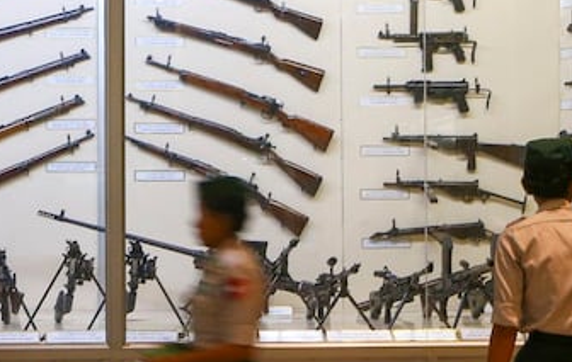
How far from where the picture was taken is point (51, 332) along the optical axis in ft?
16.6

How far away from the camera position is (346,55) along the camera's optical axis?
18.7ft

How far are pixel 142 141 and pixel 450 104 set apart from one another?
1511mm

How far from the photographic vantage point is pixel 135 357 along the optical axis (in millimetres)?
4861

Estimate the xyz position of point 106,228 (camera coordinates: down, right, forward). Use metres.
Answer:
(0.20, -0.78, 5.01)

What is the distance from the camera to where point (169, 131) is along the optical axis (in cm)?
535

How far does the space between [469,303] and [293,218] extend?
0.91m

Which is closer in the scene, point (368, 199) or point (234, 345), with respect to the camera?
point (234, 345)

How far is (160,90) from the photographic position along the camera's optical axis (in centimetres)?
531

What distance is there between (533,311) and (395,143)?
6.49 ft

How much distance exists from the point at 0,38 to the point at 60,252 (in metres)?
1.05

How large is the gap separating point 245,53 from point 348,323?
1383 millimetres

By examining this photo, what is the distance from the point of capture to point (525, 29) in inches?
228

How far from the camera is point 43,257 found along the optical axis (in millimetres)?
5225

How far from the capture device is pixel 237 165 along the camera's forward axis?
18.3 feet

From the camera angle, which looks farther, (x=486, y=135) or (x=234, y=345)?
(x=486, y=135)

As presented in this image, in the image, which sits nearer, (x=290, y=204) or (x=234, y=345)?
(x=234, y=345)

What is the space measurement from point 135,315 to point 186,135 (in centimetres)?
91

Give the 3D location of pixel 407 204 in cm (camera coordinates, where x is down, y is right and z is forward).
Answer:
(12, 57, 567)

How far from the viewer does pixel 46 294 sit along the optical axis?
17.0ft

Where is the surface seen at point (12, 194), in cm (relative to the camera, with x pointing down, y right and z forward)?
(6, -125, 527)
